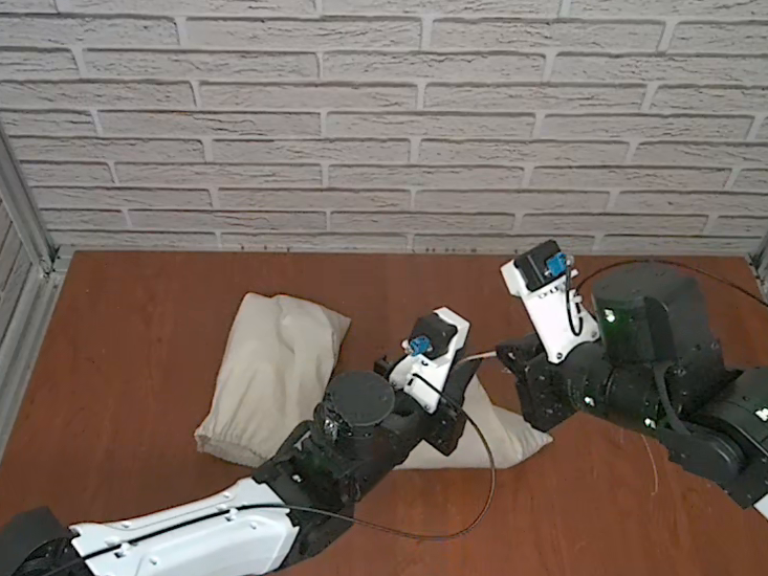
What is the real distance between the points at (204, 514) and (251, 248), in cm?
76.0
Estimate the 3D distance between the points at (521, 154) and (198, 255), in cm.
53.3
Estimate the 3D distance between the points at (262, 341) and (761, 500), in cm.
67.7
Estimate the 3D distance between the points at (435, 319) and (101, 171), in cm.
70.7
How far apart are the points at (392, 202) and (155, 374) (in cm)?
44.5
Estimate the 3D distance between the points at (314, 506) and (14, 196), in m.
0.794
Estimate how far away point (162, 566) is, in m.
0.499
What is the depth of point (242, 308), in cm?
104.8
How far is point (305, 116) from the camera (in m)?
1.072
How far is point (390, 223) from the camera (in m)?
1.225
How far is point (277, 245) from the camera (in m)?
1.267
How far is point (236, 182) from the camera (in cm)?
116.1
